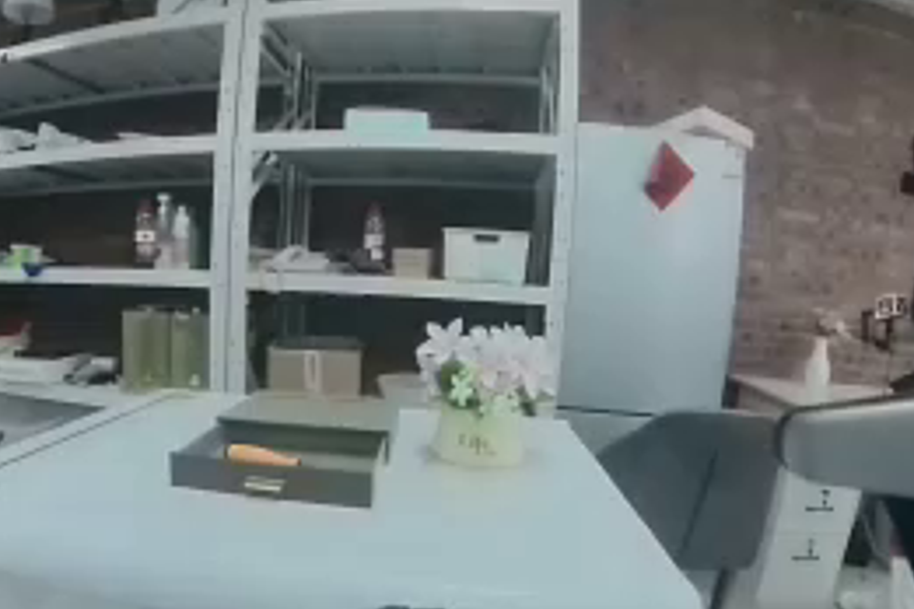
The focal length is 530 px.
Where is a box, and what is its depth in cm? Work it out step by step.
Position in the image: (320, 362)
Endpoints: (267, 367), (358, 367)
Apparent span = 358 − 267 = 91 px
Physical span ≈ 27.6 cm
Depth = focal length × physical span ÷ apparent span = 530 × 27.6 ÷ 91 = 160.7 cm
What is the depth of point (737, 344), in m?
1.988
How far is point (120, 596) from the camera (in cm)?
42.3
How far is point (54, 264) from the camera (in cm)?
170.5
